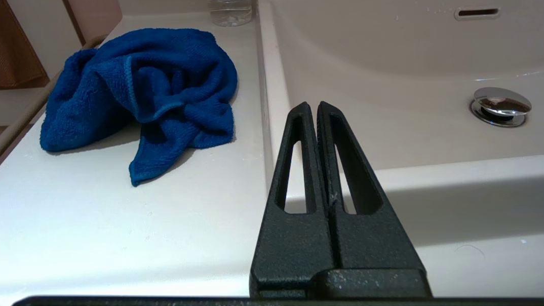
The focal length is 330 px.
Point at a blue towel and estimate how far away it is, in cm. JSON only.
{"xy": [142, 93], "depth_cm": 24.8}
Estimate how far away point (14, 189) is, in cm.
23.6
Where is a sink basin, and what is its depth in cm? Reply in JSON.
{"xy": [390, 69], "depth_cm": 47.8}
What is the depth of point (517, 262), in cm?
21.8
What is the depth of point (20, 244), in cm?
20.1
